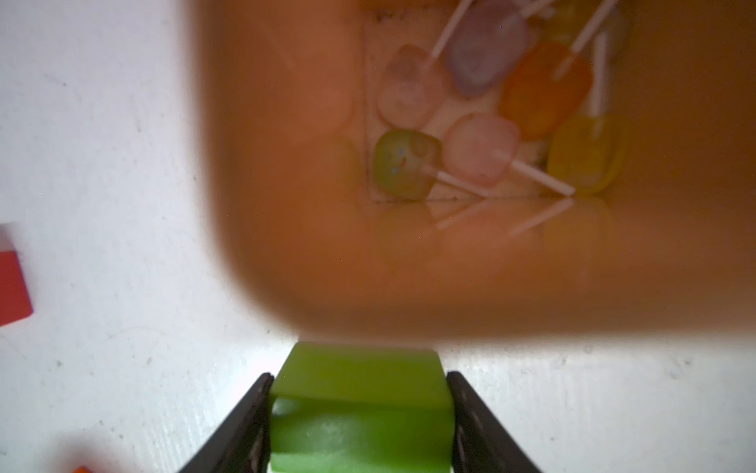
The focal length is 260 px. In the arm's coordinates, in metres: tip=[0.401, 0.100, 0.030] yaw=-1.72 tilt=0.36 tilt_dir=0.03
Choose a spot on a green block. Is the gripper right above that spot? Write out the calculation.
Green block: pixel (363, 406)
Spot straight below the gripper: (366, 387)
Offset right in the image ≈ 0.000 m
Offset up in the image ≈ 0.006 m, after correcting for the viewing angle (in raw pixels, the point is below the landing spot)
Image right, in the arm's axes = (cos(yaw), sin(yaw)) = (cos(-1.72), sin(-1.72)) = (-0.149, -0.989)
Image up, in the arm's axes = (-sin(yaw), cos(yaw)) = (0.989, -0.149)
Move = offset right × image right + offset up × image up = 0.000 × (-0.149, -0.989) + 0.006 × (0.989, -0.149) = (0.006, -0.001) m
Goal = tip + move = (0.401, 0.100) + (0.006, -0.001) = (0.407, 0.099) m
Length of the move = √(0.006² + (-0.001)²) = 0.006 m
Lined up (within 0.02 m)? 0.006 < 0.02, so yes
